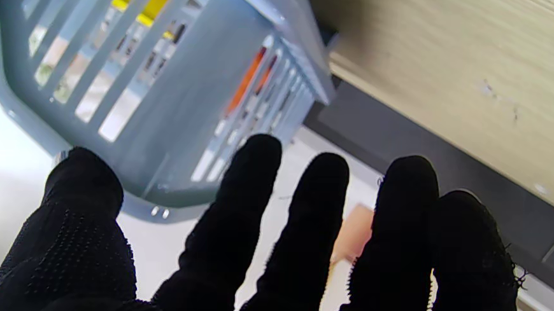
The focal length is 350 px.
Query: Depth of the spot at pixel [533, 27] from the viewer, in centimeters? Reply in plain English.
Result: From the look of it, the spot at pixel [533, 27] is 18.8 cm from the camera.
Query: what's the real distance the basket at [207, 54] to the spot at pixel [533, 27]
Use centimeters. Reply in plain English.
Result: Measured in 3D, the distance from the basket at [207, 54] to the spot at pixel [533, 27] is 16.7 cm.
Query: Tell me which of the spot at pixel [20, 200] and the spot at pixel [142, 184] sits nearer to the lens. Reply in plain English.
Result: Comparing how far the spot at pixel [20, 200] and the spot at pixel [142, 184] are from the camera, the nearer is the spot at pixel [142, 184].
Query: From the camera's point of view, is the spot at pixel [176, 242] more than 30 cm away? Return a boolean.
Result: true
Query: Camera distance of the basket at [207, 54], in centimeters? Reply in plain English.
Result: The basket at [207, 54] has a depth from the camera of 18.7 cm.
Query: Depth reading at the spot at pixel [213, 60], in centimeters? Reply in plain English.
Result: Measured from the camera, the spot at pixel [213, 60] is 18.9 cm away.
